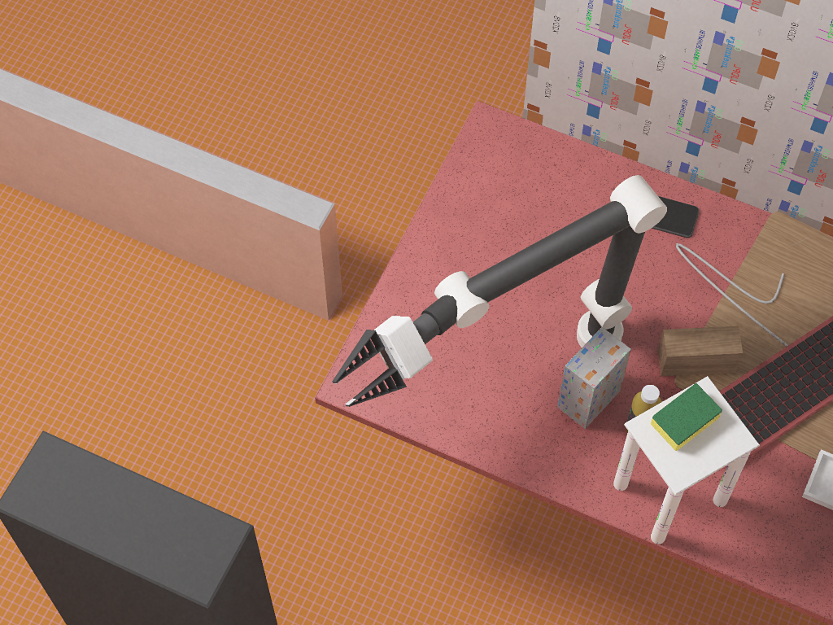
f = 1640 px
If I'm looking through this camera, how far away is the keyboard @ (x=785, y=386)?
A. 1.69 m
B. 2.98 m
B. 2.98 m
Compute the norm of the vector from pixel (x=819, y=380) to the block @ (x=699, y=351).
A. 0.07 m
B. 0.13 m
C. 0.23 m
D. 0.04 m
C. 0.23 m
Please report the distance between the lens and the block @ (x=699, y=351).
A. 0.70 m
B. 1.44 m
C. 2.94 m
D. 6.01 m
C. 2.94 m
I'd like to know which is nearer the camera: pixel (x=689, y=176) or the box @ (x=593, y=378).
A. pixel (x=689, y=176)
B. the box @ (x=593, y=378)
B. the box @ (x=593, y=378)
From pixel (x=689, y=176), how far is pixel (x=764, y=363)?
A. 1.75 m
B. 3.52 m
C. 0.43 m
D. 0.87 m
D. 0.87 m
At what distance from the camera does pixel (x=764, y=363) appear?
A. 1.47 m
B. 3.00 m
B. 3.00 m
